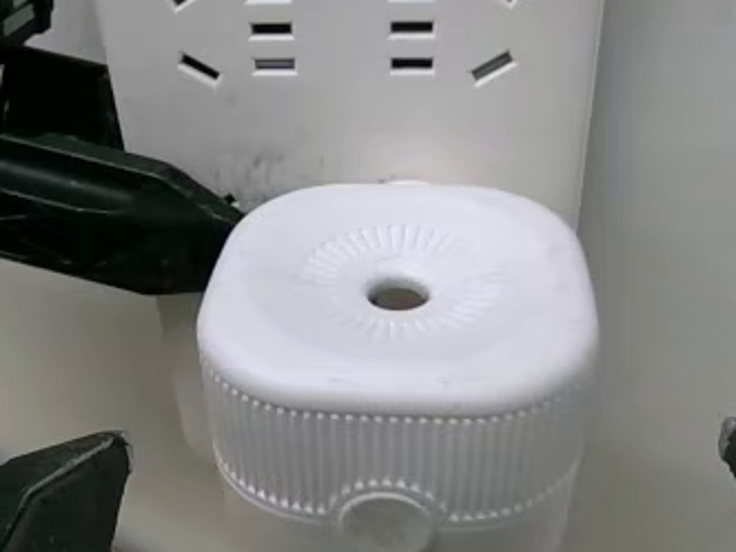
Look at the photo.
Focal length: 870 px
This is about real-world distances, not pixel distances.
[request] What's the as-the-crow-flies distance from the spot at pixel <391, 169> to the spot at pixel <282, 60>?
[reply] roughly 1.1 in
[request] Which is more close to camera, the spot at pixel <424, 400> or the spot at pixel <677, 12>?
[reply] the spot at pixel <424, 400>
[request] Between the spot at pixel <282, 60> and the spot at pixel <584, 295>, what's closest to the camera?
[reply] the spot at pixel <584, 295>
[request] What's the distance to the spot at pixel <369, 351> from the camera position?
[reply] roughly 4.2 in
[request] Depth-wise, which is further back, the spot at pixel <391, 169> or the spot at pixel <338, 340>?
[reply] the spot at pixel <391, 169>
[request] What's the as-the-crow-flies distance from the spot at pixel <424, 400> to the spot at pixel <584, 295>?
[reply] roughly 1.2 in
